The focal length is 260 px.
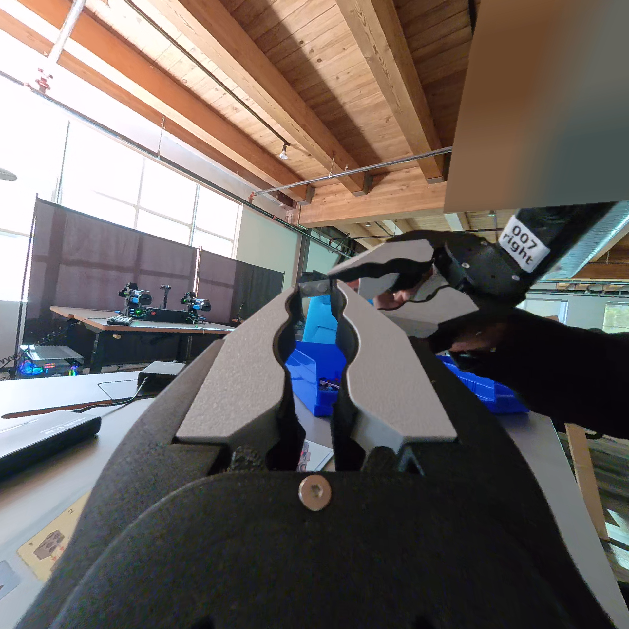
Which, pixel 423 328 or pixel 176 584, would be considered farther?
pixel 423 328

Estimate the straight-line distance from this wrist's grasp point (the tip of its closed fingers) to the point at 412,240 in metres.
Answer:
0.12

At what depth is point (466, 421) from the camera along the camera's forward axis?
2.64 inches

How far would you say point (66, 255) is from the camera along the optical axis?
2761 mm

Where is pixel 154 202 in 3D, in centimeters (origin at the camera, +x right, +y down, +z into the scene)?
(-223.5, -156.0, 367.9)

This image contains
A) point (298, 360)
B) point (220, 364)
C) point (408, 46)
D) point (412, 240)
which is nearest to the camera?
point (220, 364)

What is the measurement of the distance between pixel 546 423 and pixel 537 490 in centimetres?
83.1

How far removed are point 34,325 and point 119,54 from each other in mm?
2814

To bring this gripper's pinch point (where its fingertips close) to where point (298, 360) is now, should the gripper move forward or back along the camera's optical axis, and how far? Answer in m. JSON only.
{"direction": "forward", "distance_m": 0.416}

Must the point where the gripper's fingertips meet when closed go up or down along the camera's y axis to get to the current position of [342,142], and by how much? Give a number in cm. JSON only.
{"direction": "up", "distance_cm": 239.4}

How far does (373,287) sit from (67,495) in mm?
322

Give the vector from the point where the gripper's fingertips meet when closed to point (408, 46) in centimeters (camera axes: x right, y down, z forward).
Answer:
(81.8, -232.7, 215.6)

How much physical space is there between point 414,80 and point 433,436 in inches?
135.10

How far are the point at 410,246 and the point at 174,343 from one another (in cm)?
289.9

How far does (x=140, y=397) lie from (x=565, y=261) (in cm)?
667.8

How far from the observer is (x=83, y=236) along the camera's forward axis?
2.87 m

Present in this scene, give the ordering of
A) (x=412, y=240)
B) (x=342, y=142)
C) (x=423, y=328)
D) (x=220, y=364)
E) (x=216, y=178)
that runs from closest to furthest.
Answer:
(x=220, y=364), (x=423, y=328), (x=412, y=240), (x=342, y=142), (x=216, y=178)

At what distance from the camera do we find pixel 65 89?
108.65 inches

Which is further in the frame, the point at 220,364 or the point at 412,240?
the point at 412,240

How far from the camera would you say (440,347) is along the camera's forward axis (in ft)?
0.63

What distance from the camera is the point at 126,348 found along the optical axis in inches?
84.21

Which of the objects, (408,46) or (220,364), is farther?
(408,46)

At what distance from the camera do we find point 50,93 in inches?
104.77

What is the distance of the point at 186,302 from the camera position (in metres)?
2.79

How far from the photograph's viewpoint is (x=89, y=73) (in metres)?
2.79

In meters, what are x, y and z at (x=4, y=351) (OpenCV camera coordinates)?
(-2.915, 0.349, 2.478)

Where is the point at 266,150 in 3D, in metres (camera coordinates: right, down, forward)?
(-0.769, -2.609, 4.200)
